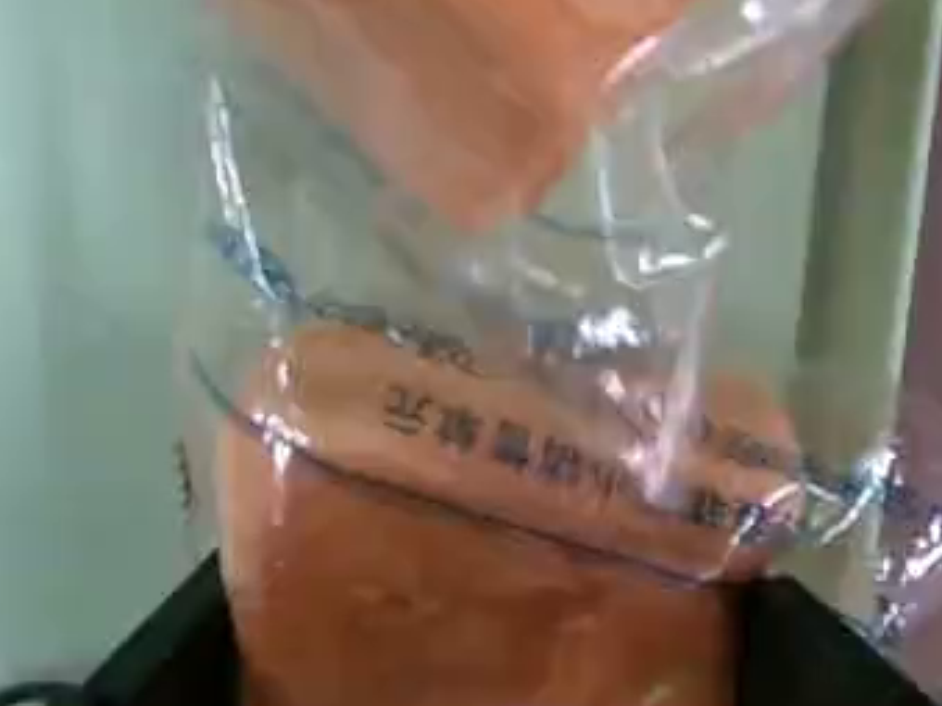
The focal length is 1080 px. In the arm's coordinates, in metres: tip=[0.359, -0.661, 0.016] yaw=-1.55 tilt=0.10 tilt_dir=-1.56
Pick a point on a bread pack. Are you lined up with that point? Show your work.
Bread pack: pixel (493, 662)
Going straight down, the gripper lands at: (520, 579)
Gap right in the picture ≈ -0.004 m
Gap up in the picture ≈ 0.008 m, ignoring height (the point only appears below the landing spot because of the viewpoint)
Picture right, in the arm's axes = (cos(yaw), sin(yaw)) = (cos(-1.55), sin(-1.55)) = (0.021, -1.000)
Picture up, in the arm's axes = (-sin(yaw), cos(yaw)) = (1.000, 0.021)
Move = gap right × picture right + gap up × picture up = -0.004 × (0.021, -1.000) + 0.008 × (1.000, 0.021) = (0.008, 0.004) m
Target = tip + move = (0.359, -0.661) + (0.008, 0.004) = (0.367, -0.657) m
Distance to move = √(0.008² + 0.004²) = 0.009 m
Lined up (within 0.02 m)? 0.009 < 0.02, so yes
